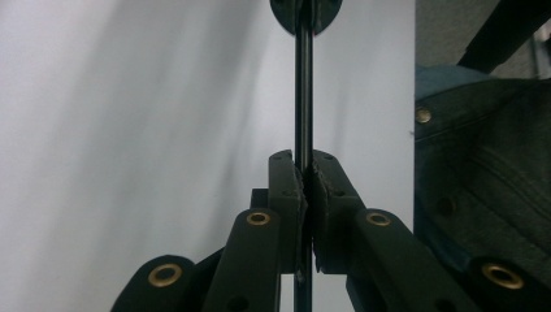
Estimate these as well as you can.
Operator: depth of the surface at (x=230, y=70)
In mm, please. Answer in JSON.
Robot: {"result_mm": 167}
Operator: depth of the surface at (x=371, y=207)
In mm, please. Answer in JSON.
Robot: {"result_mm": 147}
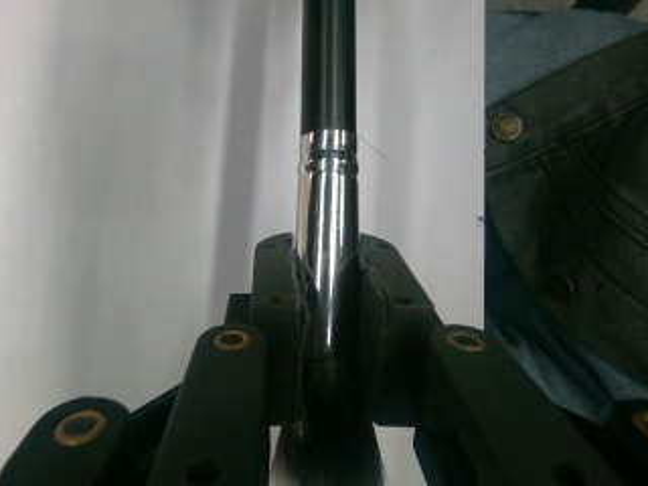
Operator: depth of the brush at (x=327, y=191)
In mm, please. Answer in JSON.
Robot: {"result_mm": 98}
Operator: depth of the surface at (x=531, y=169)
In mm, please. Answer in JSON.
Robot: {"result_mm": 268}
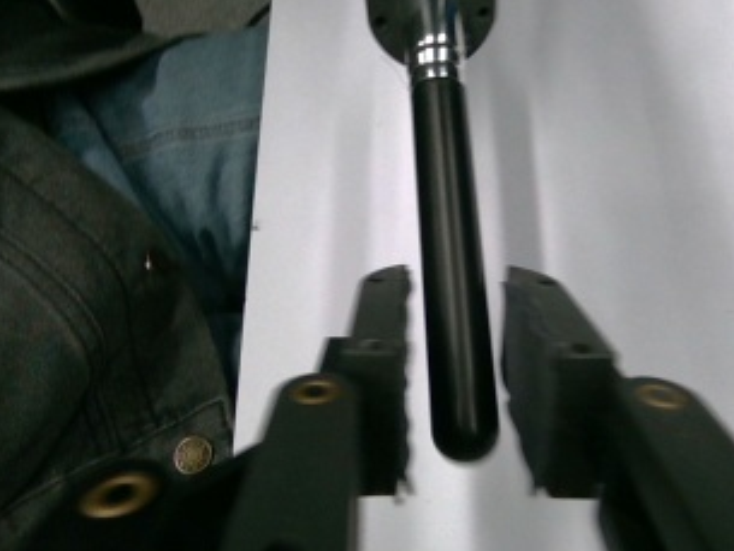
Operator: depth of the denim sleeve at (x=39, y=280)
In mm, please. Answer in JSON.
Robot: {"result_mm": 236}
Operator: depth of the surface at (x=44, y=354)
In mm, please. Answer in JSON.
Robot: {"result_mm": 227}
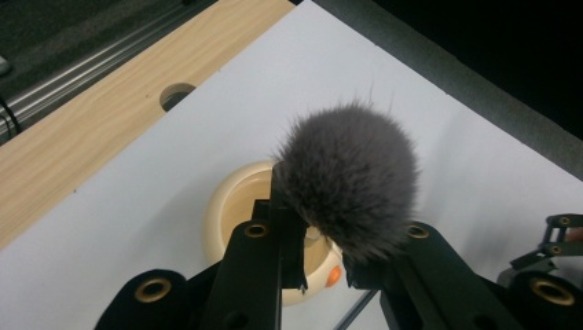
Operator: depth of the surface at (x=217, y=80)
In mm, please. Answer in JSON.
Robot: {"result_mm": 357}
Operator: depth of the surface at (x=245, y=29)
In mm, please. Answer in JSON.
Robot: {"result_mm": 428}
